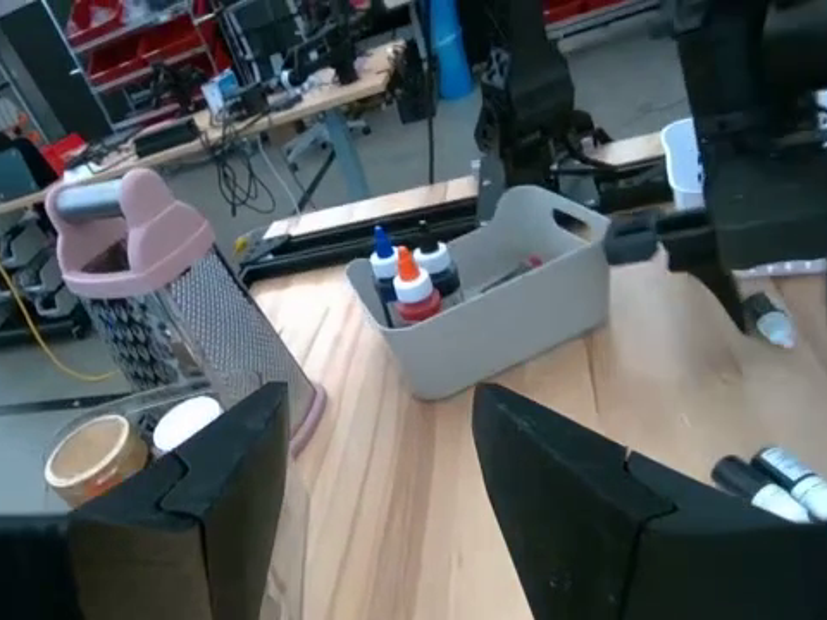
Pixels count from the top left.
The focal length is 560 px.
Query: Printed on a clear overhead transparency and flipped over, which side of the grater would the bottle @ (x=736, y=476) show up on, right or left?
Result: left
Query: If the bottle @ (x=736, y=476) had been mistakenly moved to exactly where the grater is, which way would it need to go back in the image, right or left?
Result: right
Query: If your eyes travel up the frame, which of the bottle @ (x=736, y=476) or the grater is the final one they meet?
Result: the grater
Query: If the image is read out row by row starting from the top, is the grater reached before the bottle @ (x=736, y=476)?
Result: yes
